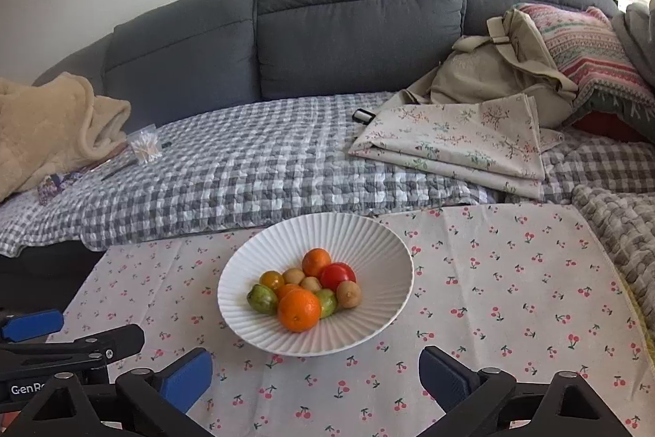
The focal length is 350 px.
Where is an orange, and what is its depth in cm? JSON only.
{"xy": [298, 314], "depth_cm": 33.4}
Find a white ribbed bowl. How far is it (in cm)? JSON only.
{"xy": [374, 252], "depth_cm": 41.0}
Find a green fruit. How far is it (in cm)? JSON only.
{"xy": [262, 297], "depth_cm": 36.1}
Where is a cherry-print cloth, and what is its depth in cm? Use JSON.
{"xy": [518, 290], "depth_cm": 35.3}
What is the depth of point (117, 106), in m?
0.911
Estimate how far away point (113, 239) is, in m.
0.597
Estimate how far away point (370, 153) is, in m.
0.517
